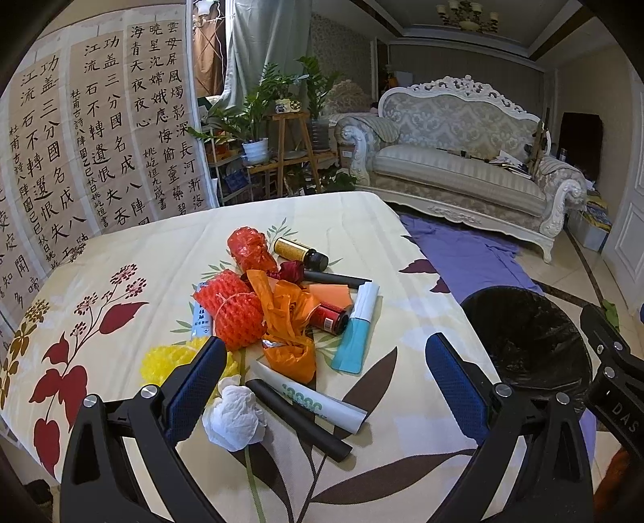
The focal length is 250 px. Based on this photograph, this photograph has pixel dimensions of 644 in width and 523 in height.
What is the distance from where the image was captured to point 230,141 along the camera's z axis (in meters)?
1.392

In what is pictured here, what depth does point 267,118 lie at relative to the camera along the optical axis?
4.003 ft

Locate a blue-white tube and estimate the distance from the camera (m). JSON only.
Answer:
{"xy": [358, 330], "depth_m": 0.207}

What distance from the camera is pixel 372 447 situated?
0.442 ft

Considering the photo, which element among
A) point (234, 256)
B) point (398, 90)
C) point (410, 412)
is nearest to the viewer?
point (410, 412)

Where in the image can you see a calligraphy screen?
(81, 141)

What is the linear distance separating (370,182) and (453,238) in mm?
721

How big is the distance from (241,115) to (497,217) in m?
1.726

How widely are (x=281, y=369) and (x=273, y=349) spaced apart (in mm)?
16

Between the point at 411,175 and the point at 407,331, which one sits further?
the point at 411,175

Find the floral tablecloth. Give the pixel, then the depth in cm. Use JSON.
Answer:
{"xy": [121, 258], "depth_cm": 34.1}

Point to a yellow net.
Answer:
(165,362)

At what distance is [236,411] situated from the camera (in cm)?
12.7

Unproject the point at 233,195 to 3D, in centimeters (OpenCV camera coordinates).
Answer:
(-60.2, -48.7, 148.2)

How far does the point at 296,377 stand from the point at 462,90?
8.265 feet

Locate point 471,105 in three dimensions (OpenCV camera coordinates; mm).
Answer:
(1274, -1444, 1514)

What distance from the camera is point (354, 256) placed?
305mm

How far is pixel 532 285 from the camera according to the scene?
41.95 inches

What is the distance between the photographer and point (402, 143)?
193.0 centimetres

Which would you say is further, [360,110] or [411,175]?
[360,110]

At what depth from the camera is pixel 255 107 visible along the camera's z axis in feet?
3.651

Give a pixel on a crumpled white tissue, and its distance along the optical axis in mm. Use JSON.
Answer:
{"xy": [236, 419], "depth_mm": 123}

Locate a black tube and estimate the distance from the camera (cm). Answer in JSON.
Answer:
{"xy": [298, 419], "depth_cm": 14.9}
